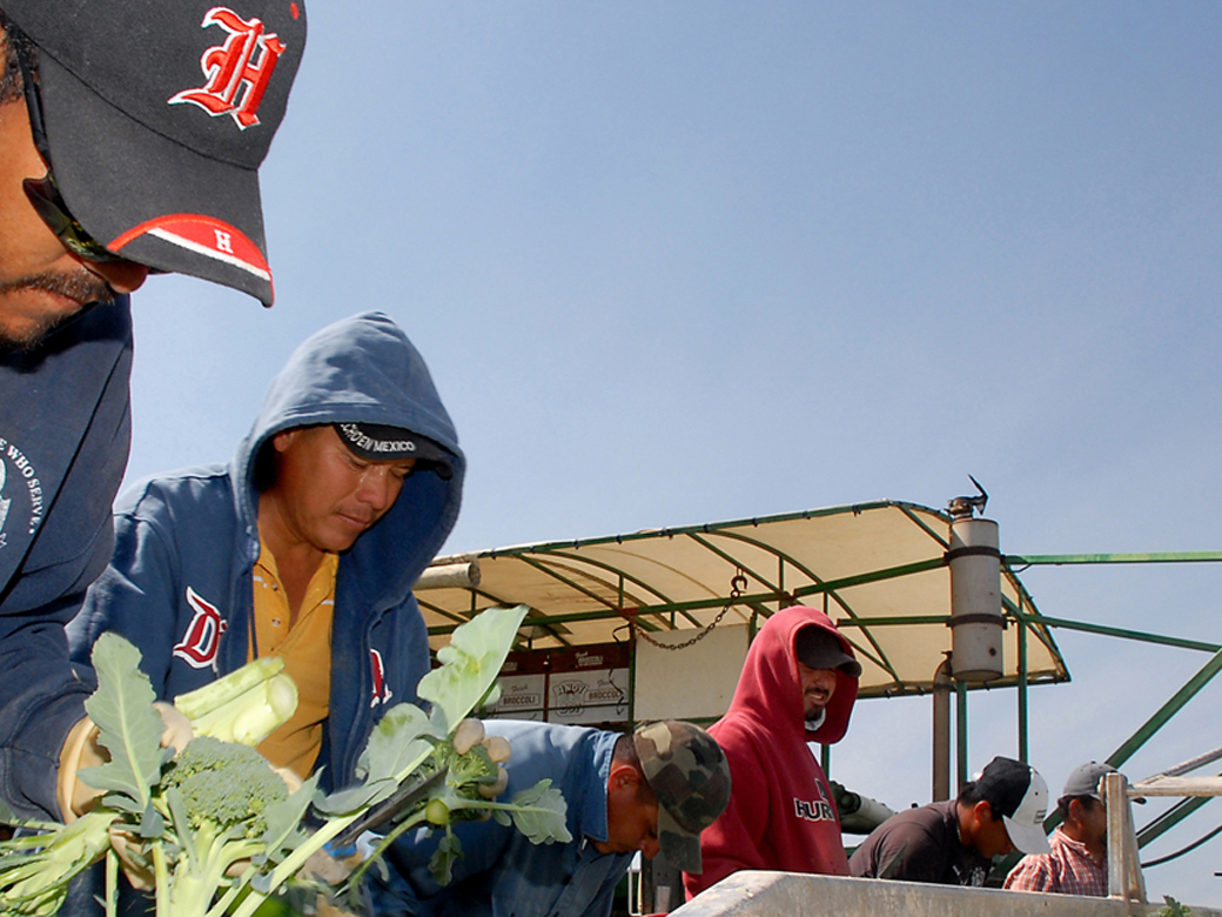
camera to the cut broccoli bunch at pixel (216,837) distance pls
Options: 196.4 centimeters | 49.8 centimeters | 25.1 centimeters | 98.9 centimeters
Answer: 98.9 centimeters
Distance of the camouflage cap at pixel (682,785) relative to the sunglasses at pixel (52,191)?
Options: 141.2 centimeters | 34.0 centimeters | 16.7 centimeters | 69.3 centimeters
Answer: 141.2 centimeters
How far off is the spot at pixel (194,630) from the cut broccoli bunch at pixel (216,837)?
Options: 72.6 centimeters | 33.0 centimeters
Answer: 72.6 centimeters
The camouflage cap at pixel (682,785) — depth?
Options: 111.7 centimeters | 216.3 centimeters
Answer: 216.3 centimeters
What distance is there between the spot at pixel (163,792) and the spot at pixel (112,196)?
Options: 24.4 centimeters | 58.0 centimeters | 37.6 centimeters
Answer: 37.6 centimeters
